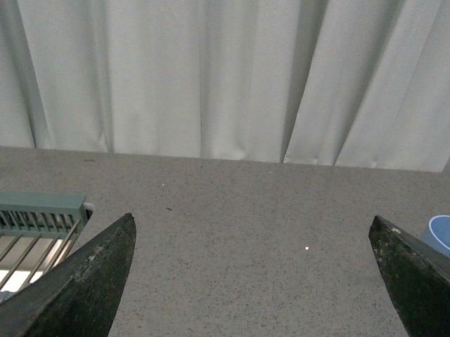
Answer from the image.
| Image-frame vertical shift to point the jaws at the blue cup at pixel column 436, row 233 | Down |
| the blue cup at pixel column 436, row 233 offset from gripper (L/R) | Right 28 cm |
| the blue cup at pixel column 436, row 233 depth along approach from the fingertips | 21 cm |
